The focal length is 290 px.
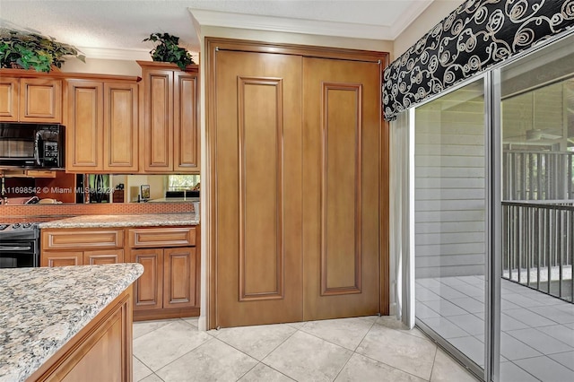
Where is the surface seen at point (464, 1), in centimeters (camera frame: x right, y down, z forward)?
(112, -120, 186)

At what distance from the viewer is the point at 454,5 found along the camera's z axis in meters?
1.95

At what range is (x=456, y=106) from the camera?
8.68 feet

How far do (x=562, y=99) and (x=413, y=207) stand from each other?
127cm

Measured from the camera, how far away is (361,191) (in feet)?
8.93

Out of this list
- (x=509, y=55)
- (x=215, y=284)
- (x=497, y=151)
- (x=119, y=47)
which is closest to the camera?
(x=509, y=55)

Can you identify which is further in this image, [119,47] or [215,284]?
[119,47]

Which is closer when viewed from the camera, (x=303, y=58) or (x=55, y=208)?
(x=303, y=58)

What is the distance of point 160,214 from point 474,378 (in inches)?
119

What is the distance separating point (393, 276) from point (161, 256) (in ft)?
7.03

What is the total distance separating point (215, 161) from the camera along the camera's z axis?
2.50 metres

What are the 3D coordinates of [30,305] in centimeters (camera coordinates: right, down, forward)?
(-74, 33, 85)

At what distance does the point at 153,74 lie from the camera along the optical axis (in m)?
2.86

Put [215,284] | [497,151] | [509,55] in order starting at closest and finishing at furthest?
[509,55]
[497,151]
[215,284]

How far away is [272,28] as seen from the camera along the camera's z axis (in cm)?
252

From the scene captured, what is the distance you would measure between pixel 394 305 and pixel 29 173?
3852mm

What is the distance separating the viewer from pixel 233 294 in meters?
2.54

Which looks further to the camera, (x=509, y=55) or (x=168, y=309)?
(x=168, y=309)

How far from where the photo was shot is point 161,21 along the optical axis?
256 cm

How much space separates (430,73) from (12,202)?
158 inches

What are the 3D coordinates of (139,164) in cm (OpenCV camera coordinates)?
(-147, -26, 292)

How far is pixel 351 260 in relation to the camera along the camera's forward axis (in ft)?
8.93

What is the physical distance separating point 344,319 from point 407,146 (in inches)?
64.9
